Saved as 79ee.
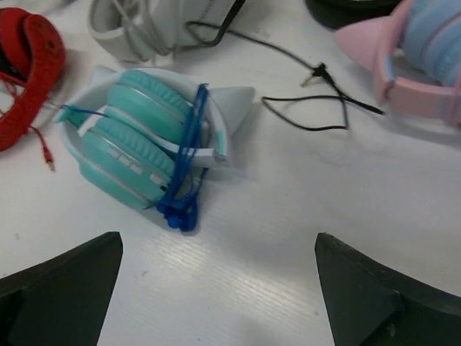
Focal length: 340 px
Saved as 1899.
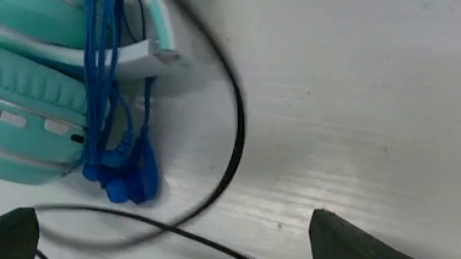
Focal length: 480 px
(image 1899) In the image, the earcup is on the left.
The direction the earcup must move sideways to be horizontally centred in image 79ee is right.
